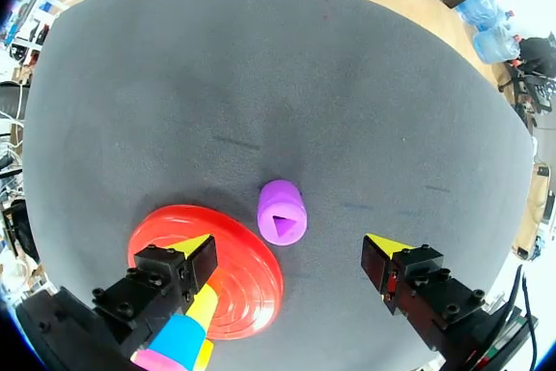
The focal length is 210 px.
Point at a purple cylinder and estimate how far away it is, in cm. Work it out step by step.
Position in the image: (281, 214)
Edges: (258, 212), (306, 212)
Size in pixels = 306 − 258 = 48 px
Real size ≈ 2.9 cm
Depth = focal length × real size ÷ size in pixels = 210 × 2.9 ÷ 48 = 12.7 cm
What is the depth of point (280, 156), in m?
0.168
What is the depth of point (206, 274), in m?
0.096
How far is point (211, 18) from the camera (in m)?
0.144
